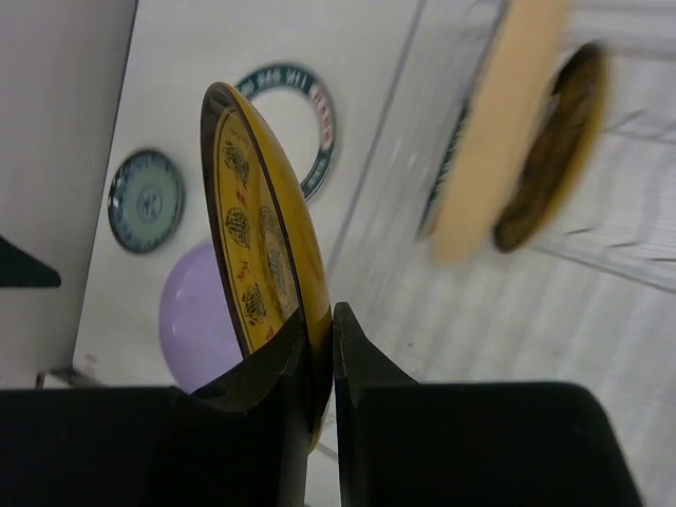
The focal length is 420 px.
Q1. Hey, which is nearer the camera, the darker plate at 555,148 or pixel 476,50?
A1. darker plate at 555,148

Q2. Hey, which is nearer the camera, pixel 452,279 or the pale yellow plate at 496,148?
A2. pale yellow plate at 496,148

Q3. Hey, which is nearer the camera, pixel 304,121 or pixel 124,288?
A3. pixel 304,121

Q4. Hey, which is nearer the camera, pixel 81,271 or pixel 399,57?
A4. pixel 399,57

